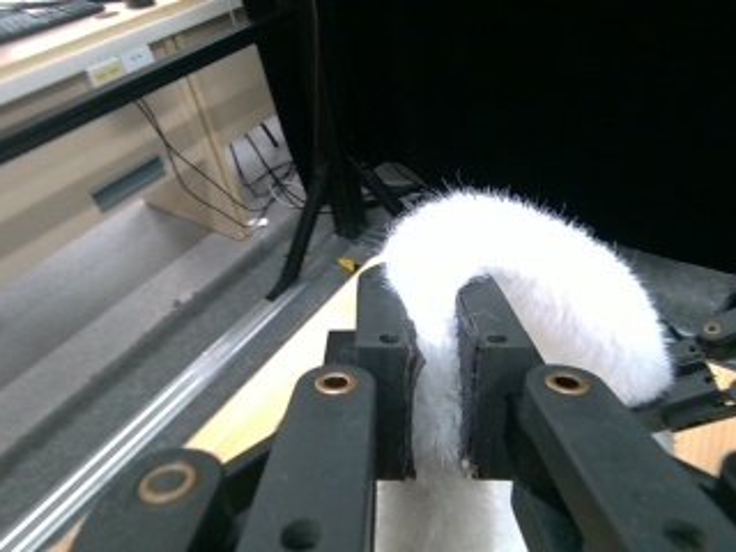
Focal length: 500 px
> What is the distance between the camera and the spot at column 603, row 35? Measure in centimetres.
Close to 105.6 centimetres.
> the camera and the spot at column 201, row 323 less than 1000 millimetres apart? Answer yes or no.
no
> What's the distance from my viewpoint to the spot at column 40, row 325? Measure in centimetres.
152.4 centimetres from the camera.
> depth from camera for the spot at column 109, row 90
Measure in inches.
Looks like 35.6 inches.
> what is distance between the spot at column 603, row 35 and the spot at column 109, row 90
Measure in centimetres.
roughly 100.1 centimetres
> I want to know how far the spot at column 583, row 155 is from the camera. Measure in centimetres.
The spot at column 583, row 155 sits about 124.7 centimetres away.
